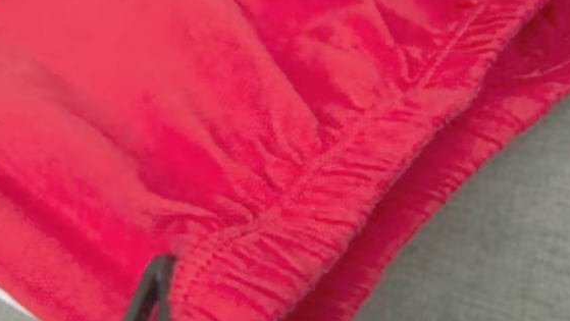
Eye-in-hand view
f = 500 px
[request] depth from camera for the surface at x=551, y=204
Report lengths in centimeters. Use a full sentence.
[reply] The surface at x=551, y=204 is at a depth of 16.9 centimeters.
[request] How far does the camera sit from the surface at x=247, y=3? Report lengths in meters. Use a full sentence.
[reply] The camera sees the surface at x=247, y=3 at a depth of 0.200 meters.
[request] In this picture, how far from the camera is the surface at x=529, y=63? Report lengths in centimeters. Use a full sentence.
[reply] From the viewpoint of this photo, the surface at x=529, y=63 is 17.5 centimeters away.
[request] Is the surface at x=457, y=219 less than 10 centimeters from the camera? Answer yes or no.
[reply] no
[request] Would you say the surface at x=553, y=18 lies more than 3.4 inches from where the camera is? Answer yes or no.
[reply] yes
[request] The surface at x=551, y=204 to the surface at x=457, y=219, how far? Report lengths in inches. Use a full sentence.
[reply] The distance separating the surface at x=551, y=204 and the surface at x=457, y=219 is roughly 1.0 inches.
